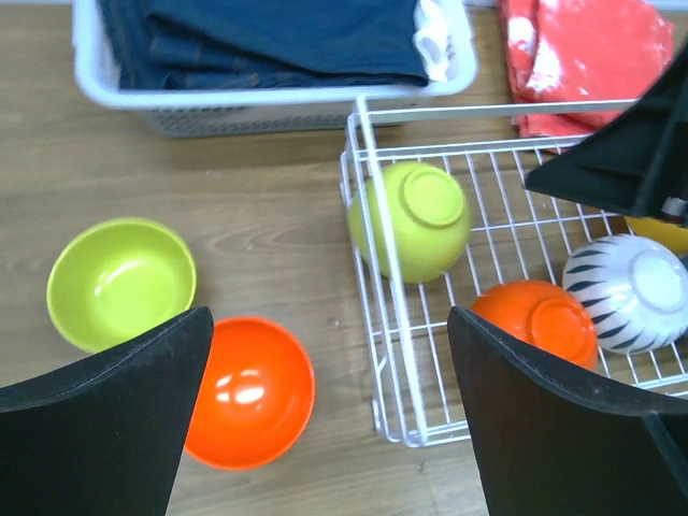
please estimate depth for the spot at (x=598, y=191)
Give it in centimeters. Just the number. 25.9
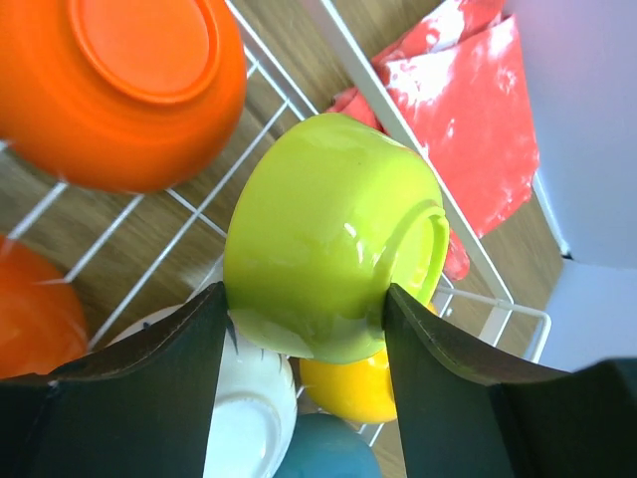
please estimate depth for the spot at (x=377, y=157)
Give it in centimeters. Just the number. 14.0
